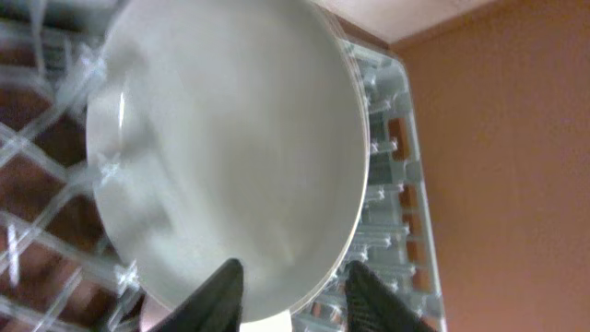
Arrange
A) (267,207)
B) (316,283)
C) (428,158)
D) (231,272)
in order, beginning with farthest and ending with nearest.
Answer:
(428,158), (267,207), (316,283), (231,272)

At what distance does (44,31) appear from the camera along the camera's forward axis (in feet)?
0.626

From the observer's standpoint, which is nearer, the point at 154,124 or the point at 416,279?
the point at 154,124

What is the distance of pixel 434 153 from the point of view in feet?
1.943

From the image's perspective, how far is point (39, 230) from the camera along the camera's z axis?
18.0 cm

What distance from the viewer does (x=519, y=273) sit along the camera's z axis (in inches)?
19.94

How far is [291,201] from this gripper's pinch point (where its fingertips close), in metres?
0.061

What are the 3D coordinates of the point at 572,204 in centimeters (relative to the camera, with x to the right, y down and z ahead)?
(43.2, 6.0, 45.8)

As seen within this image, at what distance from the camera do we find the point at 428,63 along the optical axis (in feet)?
1.949

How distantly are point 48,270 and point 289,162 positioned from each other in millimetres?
169

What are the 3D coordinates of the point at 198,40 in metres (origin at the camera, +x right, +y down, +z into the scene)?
(-0.050, -0.067, 0.160)

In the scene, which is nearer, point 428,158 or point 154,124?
point 154,124

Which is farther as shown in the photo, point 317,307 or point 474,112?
point 474,112

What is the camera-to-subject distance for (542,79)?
0.481m

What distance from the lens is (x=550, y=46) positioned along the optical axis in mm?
475

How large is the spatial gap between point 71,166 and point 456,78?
60.9 centimetres

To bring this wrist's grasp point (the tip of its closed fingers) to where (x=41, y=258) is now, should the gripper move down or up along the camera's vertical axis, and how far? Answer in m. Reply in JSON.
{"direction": "down", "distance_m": 0.023}

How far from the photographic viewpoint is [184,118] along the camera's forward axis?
184mm

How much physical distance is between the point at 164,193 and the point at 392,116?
0.338 metres

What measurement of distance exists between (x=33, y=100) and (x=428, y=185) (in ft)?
1.999

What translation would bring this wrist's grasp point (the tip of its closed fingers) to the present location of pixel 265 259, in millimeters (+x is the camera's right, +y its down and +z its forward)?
(-14, 16, 67)

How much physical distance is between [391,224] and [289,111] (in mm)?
333

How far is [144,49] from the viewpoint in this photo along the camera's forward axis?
17.6 cm

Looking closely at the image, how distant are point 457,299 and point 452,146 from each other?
295 mm

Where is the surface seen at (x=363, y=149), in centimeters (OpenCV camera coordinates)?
(2.9, -0.6, 12.1)

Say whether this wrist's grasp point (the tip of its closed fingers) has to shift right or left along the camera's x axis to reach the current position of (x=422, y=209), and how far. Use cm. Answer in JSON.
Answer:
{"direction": "right", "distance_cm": 17.7}

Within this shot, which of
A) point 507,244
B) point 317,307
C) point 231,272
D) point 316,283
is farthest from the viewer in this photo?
point 507,244
